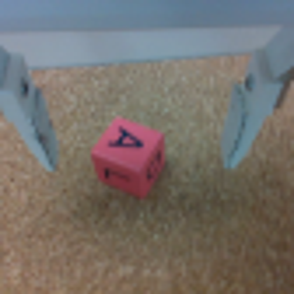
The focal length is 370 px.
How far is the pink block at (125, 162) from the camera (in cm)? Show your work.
True size ≈ 4.2 cm
Endpoints: (115, 187), (139, 128)
Size in pixels = √((139 - 115)² + (187 - 128)²) = 64 px
Distance from the camera = focal length · true size / size in pixels = 370 · 4.2 / 64 = 24.3 cm
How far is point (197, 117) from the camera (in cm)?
29.4
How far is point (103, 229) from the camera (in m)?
0.24
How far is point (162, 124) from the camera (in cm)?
29.0
